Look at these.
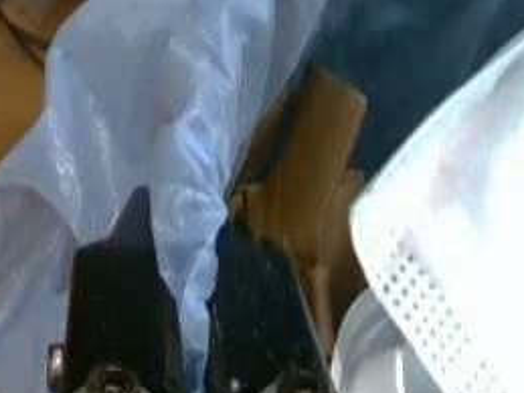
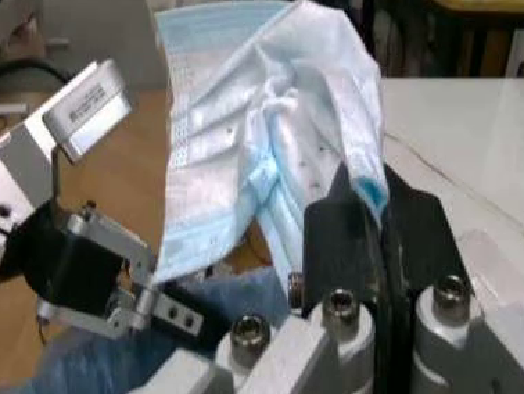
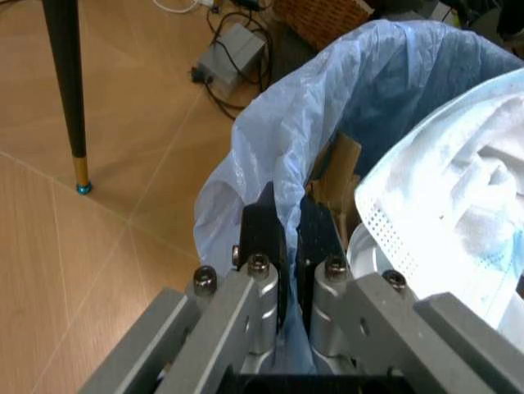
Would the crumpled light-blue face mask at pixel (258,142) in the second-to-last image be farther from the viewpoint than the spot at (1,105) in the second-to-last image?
No
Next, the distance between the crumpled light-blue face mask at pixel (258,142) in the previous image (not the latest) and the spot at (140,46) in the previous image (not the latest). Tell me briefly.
Approximately 352.4 centimetres.
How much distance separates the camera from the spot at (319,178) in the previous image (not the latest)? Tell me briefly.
Around 15.2 centimetres.
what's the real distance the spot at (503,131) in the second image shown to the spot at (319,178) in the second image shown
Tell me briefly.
Just about 54.8 centimetres.
